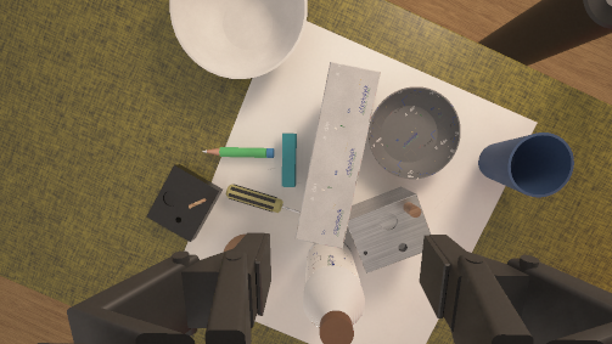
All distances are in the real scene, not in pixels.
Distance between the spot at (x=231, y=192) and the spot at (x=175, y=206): 8.0 cm
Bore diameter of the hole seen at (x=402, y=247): 1.1 cm
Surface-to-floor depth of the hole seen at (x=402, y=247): 1.0 cm
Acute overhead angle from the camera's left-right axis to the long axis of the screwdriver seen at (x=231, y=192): 17°
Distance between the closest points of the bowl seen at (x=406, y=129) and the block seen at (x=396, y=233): 1.4 cm
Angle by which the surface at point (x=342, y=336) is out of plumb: 90°
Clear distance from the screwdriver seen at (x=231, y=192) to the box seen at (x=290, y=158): 1.8 cm
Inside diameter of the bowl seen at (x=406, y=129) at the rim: 11.5 cm
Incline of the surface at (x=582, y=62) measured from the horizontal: 0°
